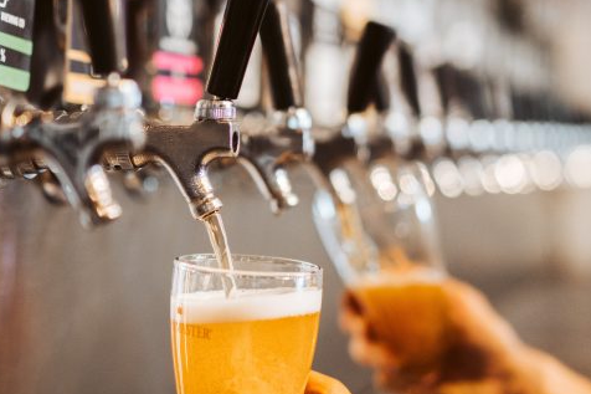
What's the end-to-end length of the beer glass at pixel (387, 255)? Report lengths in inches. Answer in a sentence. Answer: In the real world, the longest dimension of the beer glass at pixel (387, 255) is about 6.5 inches.
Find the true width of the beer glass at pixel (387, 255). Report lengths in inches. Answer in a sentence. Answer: A gripper closing on the beer glass at pixel (387, 255) needs an opening of about 3.0 inches.
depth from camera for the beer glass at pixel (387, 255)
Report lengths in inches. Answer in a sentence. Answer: The camera is separated from the beer glass at pixel (387, 255) by 46.6 inches.
